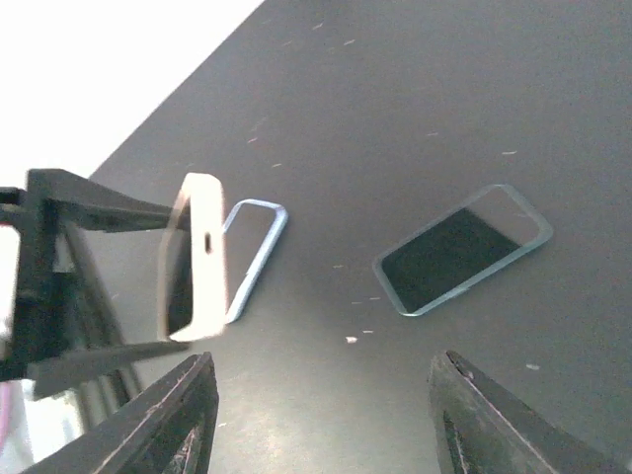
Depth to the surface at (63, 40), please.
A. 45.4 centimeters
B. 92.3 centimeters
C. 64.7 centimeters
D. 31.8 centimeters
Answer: C. 64.7 centimeters
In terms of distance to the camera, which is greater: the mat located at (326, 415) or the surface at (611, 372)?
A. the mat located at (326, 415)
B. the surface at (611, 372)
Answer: A. the mat located at (326, 415)
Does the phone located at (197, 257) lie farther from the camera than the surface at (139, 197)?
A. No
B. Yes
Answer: A. No
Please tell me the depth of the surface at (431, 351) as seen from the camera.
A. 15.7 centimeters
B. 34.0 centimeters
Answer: B. 34.0 centimeters
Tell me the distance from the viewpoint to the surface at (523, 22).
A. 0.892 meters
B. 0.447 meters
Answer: B. 0.447 meters
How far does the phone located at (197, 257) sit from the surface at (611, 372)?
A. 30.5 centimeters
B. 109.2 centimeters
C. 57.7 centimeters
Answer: A. 30.5 centimeters
